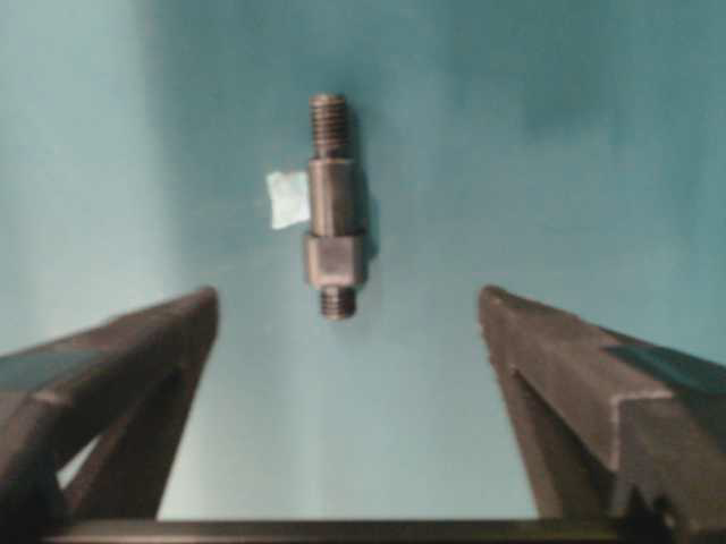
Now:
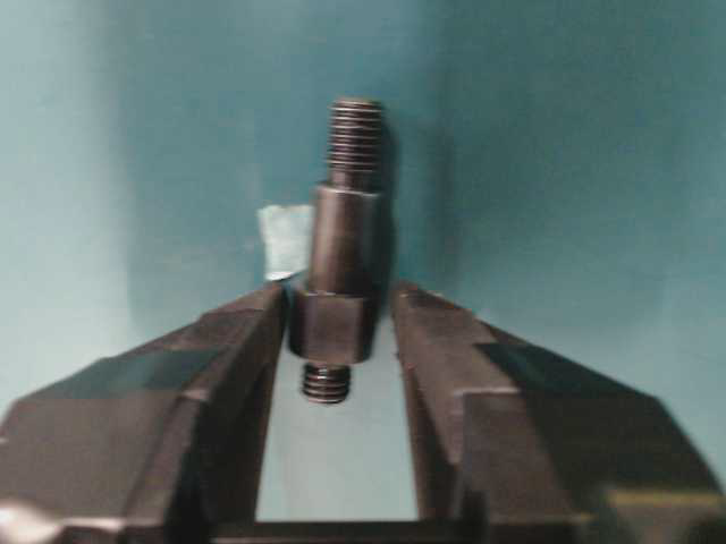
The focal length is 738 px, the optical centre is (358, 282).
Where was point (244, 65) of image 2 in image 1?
[254, 69]
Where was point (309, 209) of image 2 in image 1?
[303, 175]
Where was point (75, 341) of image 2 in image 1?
[132, 276]
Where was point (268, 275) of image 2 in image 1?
[273, 224]
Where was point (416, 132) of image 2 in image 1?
[379, 116]
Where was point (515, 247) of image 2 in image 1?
[456, 201]
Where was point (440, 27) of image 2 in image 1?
[393, 40]
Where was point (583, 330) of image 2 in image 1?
[511, 265]
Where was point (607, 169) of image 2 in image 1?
[521, 141]
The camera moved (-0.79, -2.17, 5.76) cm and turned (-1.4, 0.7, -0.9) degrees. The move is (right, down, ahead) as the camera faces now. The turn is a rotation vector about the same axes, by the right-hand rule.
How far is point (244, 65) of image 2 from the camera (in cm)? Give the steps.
Same point in image 1: (254, 69)
Lens distortion: small
Corrected for the turn = (254, 69) rotated by (1.4, -0.7, 0.9) degrees = (248, 47)
Shift in y = 47 − 65 = -18 px
Pixels from centre = 47 − 282 = -235 px
Depth = (focal length × move down − pixels from centre × move ahead) / shift = (738 × (-2.17) − (-235) × 5.76) / (-18) = (-1601.46 − (-1353.6)) / (-18) = -247.86 / (-18) = 13.8 cm
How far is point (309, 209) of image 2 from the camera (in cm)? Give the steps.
Same point in image 1: (303, 175)
Lens distortion: small
Corrected for the turn = (303, 175) rotated by (1.4, -0.7, 0.9) degrees = (296, 155)
Shift in y = 155 − 209 = -54 px
Pixels from centre = 155 − 282 = -127 px
Depth = (focal length × move down − pixels from centre × move ahead) / shift = (738 × (-2.17) − (-127) × 5.76) / (-54) = (-1601.46 − (-731.52)) / (-54) = -869.94 / (-54) = 16.1 cm
